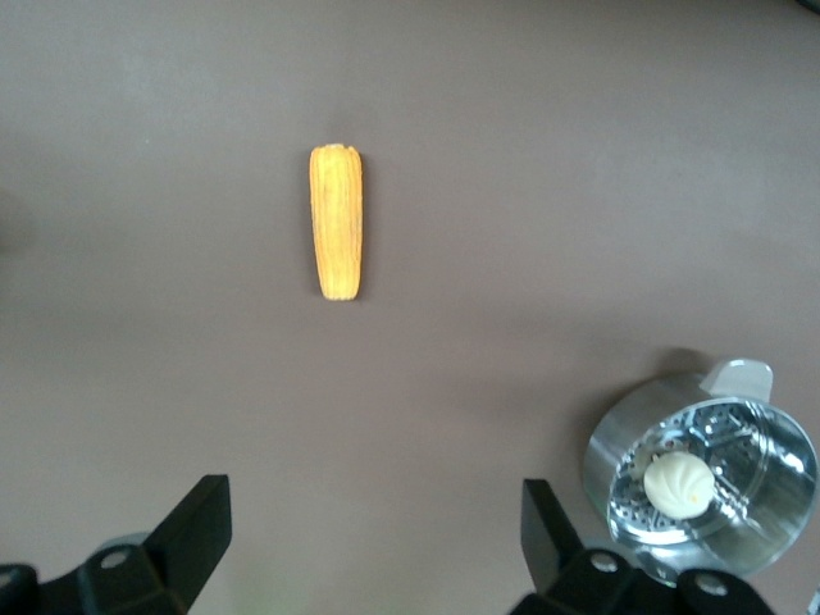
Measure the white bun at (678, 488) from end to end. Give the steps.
Real span: about 8.0 cm
Opposite edges: (678, 451), (678, 519)
Span in the image = 519 - 451 = 68 px
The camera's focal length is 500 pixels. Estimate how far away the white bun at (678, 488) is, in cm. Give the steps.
Depth = focal length * real span / span in the image = 500 * 8.0 / 68 = 58.8 cm
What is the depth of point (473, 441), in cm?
60.0
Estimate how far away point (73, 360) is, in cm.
55.5
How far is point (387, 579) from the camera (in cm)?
64.6
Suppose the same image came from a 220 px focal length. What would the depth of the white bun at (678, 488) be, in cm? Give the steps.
Depth = focal length * real span / span in the image = 220 * 8.0 / 68 = 25.9 cm
